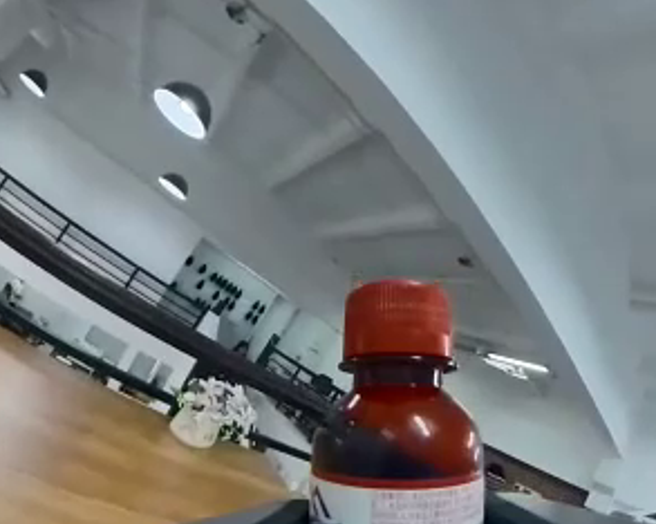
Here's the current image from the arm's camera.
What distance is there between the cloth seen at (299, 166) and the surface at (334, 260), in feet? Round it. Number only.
not visible
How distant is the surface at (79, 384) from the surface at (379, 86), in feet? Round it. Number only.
5
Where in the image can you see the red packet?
not found
